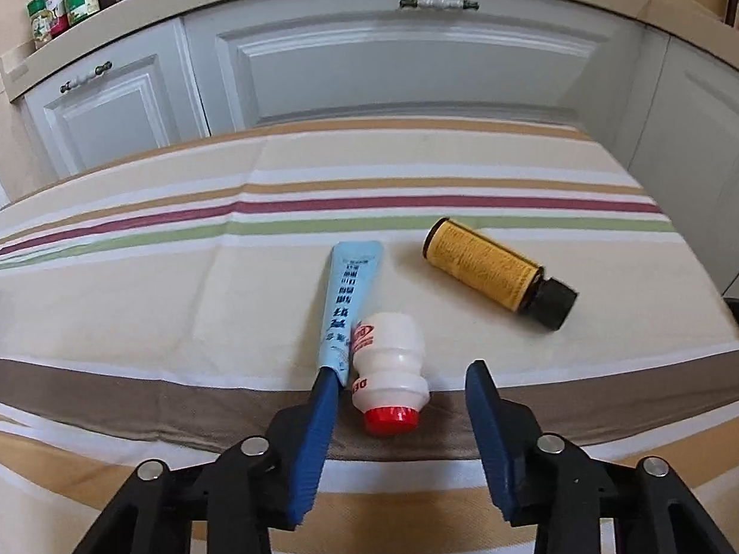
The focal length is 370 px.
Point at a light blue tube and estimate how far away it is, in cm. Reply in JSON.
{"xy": [349, 295], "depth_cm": 14.7}
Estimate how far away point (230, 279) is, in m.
0.170
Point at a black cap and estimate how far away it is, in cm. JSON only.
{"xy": [552, 303], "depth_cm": 14.4}
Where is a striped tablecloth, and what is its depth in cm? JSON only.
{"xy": [98, 302], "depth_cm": 15.7}
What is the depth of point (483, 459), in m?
0.092
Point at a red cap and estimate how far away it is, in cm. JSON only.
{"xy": [391, 422], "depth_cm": 10.8}
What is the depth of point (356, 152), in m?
0.251
